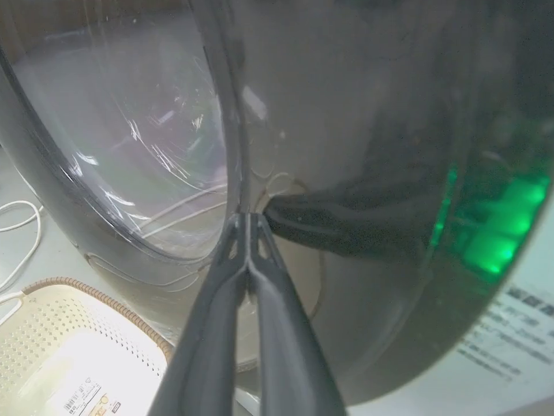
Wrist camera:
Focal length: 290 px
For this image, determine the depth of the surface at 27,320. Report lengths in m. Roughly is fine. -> 0.41 metres
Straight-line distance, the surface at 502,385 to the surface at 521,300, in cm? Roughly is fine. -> 5 centimetres
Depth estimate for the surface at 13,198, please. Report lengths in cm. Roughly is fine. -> 72 centimetres
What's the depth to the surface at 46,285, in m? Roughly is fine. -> 0.41 metres
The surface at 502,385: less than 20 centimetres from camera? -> yes
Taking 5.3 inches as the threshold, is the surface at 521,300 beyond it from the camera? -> no
